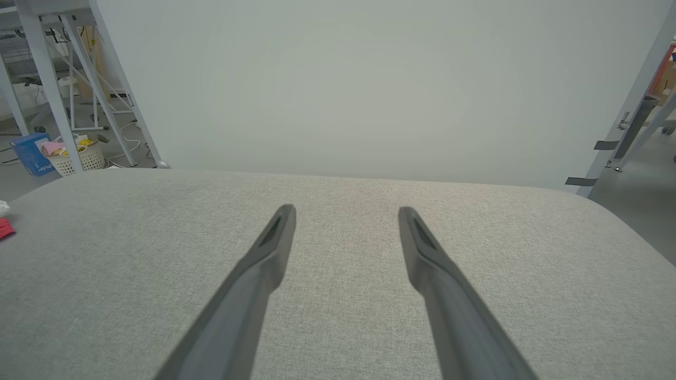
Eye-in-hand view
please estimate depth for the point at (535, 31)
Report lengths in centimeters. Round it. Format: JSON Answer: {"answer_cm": 45}
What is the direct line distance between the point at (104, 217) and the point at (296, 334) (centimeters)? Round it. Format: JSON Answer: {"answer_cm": 35}
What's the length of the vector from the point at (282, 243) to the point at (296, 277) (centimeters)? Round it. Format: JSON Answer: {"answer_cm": 20}
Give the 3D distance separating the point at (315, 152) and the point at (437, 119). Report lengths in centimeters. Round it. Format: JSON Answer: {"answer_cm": 31}
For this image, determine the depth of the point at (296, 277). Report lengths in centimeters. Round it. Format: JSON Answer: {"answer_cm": 28}
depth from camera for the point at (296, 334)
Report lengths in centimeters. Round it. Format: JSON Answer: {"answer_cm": 23}
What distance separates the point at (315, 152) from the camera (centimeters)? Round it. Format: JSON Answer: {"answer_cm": 69}
